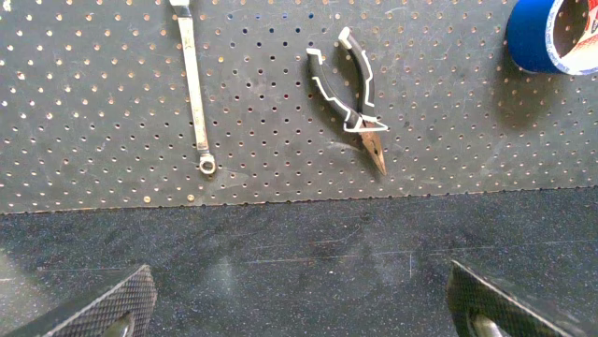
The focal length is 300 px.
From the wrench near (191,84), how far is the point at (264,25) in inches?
3.7 inches
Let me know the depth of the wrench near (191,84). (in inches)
12.2 inches
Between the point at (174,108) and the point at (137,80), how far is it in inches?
1.7 inches
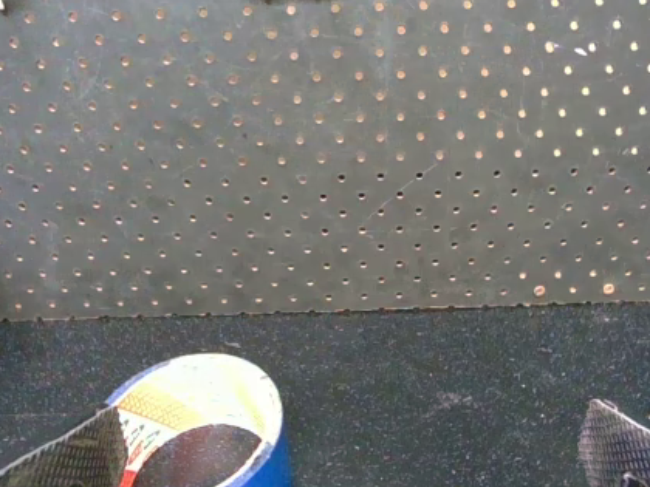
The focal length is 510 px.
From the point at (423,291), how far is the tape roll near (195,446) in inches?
7.4 inches
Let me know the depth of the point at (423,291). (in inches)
14.7 inches
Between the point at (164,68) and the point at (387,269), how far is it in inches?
7.8 inches
